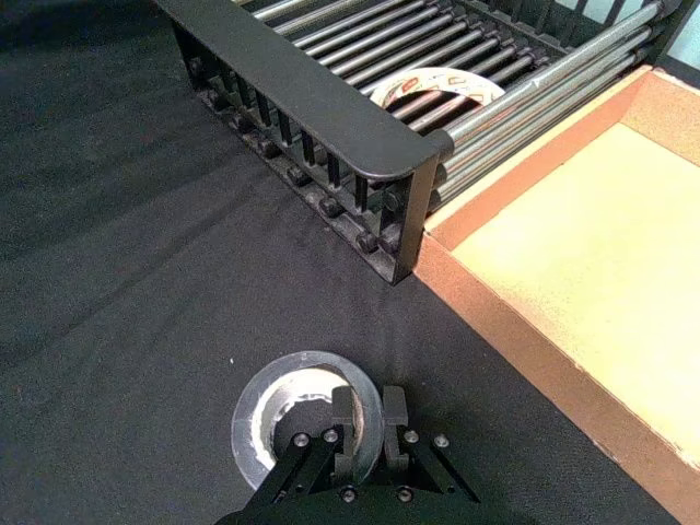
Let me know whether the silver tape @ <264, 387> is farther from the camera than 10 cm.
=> yes
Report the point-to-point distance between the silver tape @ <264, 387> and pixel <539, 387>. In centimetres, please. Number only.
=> 12.1
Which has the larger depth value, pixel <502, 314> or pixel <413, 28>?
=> pixel <413, 28>
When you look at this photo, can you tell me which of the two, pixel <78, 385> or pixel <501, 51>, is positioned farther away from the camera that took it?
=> pixel <501, 51>
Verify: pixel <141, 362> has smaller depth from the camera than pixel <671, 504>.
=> no
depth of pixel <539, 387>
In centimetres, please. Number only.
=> 19.1
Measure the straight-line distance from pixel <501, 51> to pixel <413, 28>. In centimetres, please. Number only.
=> 7.8
